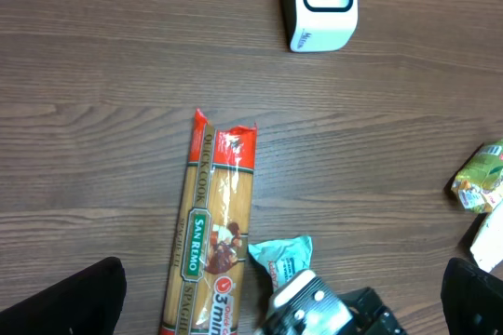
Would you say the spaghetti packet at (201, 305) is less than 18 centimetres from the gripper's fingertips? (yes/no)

no

